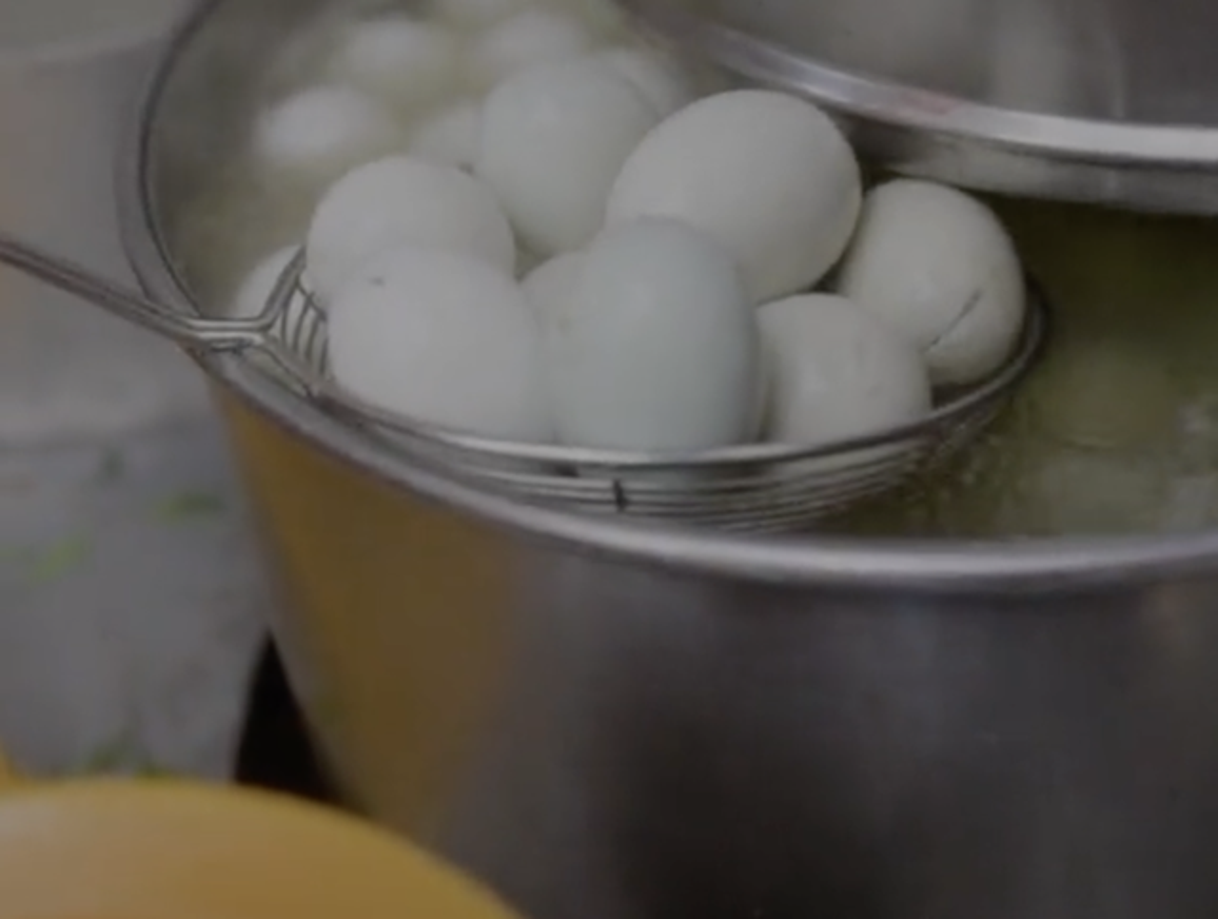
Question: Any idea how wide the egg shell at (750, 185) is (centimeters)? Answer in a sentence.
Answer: The egg shell at (750, 185) is roughly 4.3 cm across.

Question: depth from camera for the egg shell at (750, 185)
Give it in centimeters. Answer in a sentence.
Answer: Along the camera's viewing axis, the egg shell at (750, 185) is 64.5 cm out.

